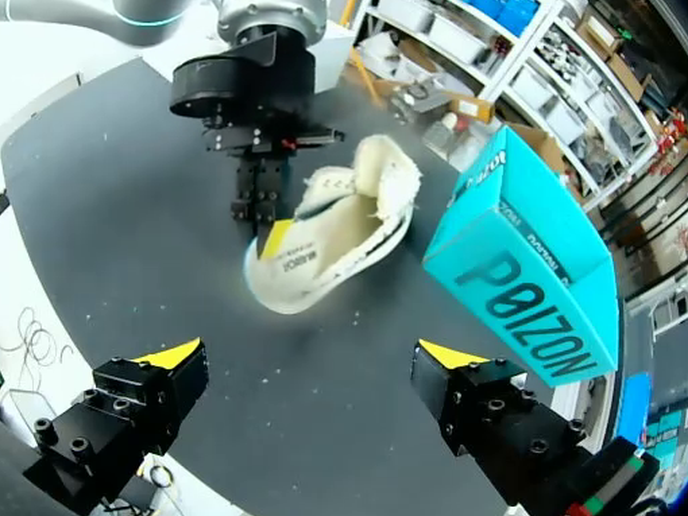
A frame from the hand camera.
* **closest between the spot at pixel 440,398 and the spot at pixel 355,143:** spot at pixel 440,398
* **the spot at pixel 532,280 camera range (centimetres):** 30.6
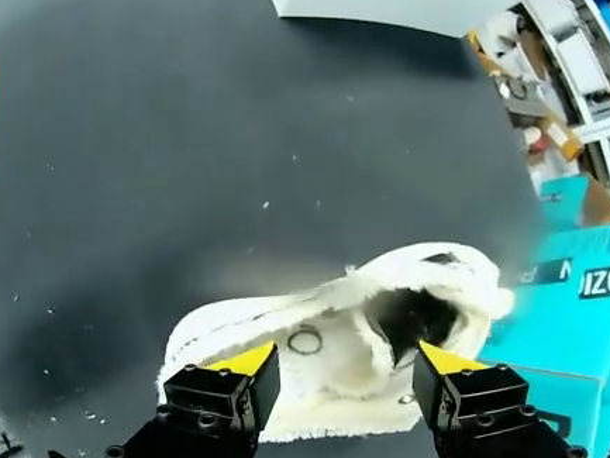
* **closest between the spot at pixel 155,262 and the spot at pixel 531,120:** spot at pixel 155,262
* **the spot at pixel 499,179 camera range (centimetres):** 31.2
